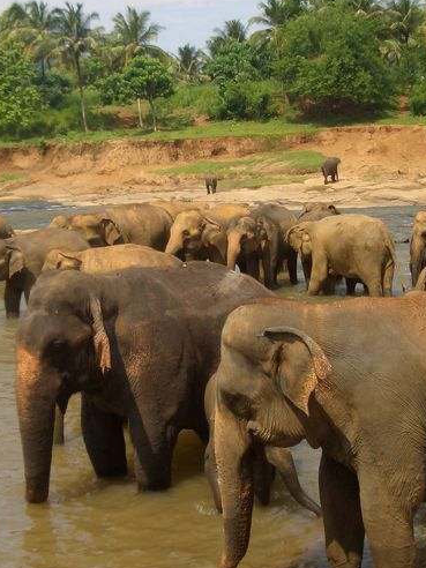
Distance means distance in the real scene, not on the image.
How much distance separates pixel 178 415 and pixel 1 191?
47197mm

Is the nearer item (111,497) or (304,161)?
(111,497)

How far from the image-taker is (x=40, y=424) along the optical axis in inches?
255

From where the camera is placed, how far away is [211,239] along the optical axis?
15.7m

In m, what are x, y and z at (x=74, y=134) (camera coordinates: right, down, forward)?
(-8.06, -8.72, 58.81)

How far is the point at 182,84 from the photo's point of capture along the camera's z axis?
68632 millimetres

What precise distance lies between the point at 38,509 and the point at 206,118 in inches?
2081

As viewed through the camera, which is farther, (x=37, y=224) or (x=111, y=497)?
(x=37, y=224)

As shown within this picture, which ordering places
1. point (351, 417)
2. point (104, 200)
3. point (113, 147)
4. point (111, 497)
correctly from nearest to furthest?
point (351, 417), point (111, 497), point (104, 200), point (113, 147)

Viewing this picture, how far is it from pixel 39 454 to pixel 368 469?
2.72m

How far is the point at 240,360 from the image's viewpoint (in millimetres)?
4766

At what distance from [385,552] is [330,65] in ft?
162

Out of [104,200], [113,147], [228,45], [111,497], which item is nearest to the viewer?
[111,497]

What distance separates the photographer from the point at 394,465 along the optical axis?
4650 millimetres

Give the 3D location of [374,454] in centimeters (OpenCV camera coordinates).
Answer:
(75, 79, 465)

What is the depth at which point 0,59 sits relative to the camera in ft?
195

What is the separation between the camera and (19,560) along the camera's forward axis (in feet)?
21.1

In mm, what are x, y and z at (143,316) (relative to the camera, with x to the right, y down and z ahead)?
(-480, 228, 7020)

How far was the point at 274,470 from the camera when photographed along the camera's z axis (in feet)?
23.5

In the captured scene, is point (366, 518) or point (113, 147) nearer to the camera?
point (366, 518)

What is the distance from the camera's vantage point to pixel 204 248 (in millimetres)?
15998

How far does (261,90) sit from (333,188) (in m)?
18.8

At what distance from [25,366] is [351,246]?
9437mm
